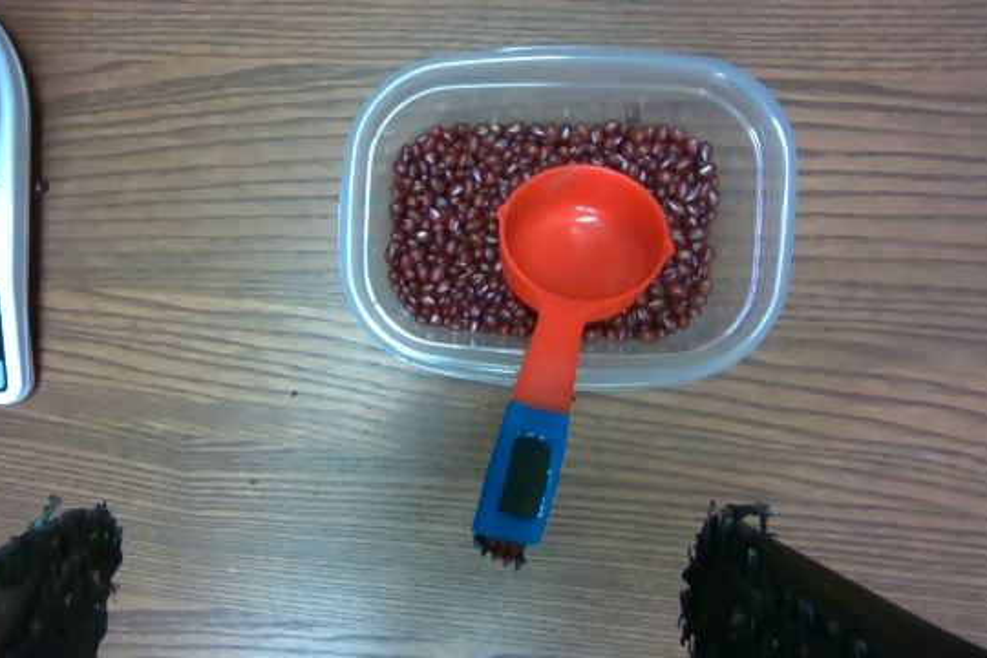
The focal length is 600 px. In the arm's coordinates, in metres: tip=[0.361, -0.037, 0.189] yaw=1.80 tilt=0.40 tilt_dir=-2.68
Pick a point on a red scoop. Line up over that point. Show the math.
Red scoop: at (580, 247)
Spot straight below the gripper: (451, 381)
Error right in the picture: about 0.056 m
Error up in the picture: about 0.062 m
Picture right, in the arm's axes = (cos(yaw), sin(yaw)) = (cos(1.80), sin(1.80)) = (-0.227, 0.974)
Picture up, in the arm's axes = (-sin(yaw), cos(yaw)) = (-0.974, -0.227)
Move = error right * picture right + error up * picture up = 0.056 * (-0.227, 0.974) + 0.062 * (-0.974, -0.227) = (-0.073, 0.040) m
New position = tip + move = (0.361, -0.037) + (-0.073, 0.040) = (0.288, 0.003) m
Length of the move = sqrt((-0.073)^2 + 0.040^2) = 0.083 m
Lined up before moving (within 0.02 m)? 0.083 >= 0.02, so no
